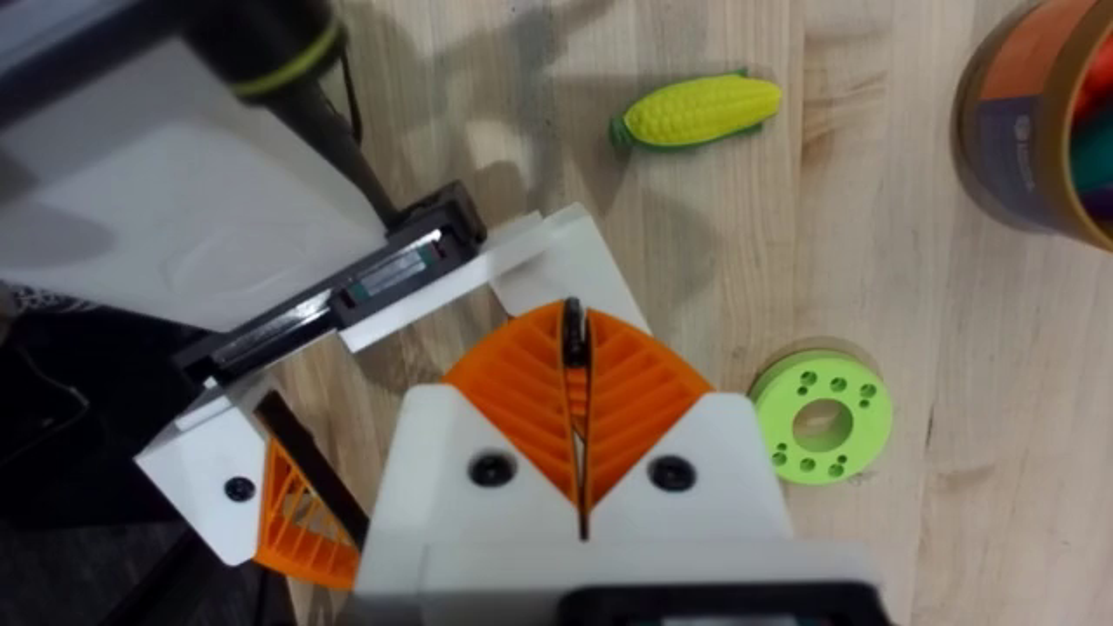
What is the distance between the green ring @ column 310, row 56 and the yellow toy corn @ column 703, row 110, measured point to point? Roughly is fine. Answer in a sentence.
A string stretched from the green ring @ column 310, row 56 to the yellow toy corn @ column 703, row 110 would measure 27 cm.
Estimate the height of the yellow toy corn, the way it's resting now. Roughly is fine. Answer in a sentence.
In this pose, the height of the yellow toy corn is 3 cm.
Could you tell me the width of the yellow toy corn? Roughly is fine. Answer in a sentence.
The span of the yellow toy corn from edge to edge is 3 cm.
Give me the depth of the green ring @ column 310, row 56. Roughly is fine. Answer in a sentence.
The distance between the lens and the green ring @ column 310, row 56 is 9 cm.
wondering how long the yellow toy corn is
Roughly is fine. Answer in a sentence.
The longest side of the yellow toy corn is approximately 9 cm.
